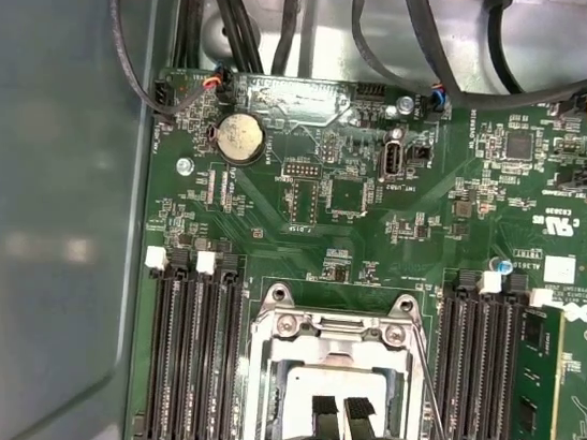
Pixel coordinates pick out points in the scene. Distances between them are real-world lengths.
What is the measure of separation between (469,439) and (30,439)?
16.4 centimetres

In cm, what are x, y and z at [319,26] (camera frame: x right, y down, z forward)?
(1.2, -9.3, 20.6)

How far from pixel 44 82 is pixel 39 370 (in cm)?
8.4

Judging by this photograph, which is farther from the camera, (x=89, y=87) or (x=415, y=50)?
(x=415, y=50)

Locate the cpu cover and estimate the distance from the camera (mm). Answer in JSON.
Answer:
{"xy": [336, 331], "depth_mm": 177}

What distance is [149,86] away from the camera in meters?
0.185

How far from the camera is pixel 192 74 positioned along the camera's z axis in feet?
0.632

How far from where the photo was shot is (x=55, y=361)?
13.5 cm

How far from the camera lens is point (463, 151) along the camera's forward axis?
0.186 m

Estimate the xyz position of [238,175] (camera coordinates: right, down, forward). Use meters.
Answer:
(-0.024, -0.019, 0.189)

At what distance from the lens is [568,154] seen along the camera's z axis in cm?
18.4

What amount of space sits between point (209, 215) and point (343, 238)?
6.0 centimetres

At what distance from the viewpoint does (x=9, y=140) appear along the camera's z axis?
0.358 ft

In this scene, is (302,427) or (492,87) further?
(492,87)

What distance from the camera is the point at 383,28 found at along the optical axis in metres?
0.204

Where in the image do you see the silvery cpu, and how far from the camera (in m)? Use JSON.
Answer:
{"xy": [321, 381], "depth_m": 0.175}

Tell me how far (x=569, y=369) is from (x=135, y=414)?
191mm

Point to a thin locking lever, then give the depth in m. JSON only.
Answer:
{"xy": [434, 401], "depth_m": 0.178}

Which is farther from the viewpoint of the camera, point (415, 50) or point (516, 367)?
point (415, 50)

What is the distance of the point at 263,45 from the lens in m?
0.209
